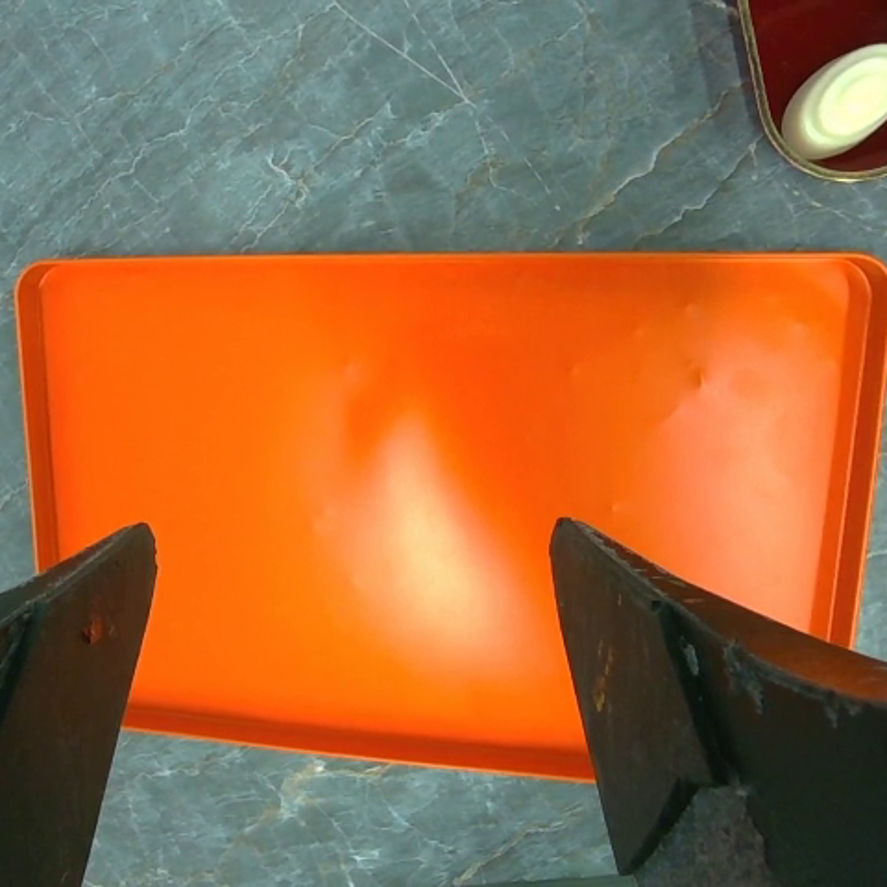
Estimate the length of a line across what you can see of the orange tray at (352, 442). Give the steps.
Real size ≈ 33.1 cm
Edges: (34, 516), (869, 516)
Size in pixels = 869 - 34 = 835 px
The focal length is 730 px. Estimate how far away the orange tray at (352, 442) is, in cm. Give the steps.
Depth = focal length × real size / size in pixels = 730 × 33.1 / 835 = 28.9 cm
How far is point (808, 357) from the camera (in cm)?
25.5
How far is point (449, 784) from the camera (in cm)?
30.8
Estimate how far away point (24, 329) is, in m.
0.301
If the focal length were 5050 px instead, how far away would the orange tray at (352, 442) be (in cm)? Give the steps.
Depth = focal length × real size / size in pixels = 5050 × 33.1 / 835 = 200.2 cm
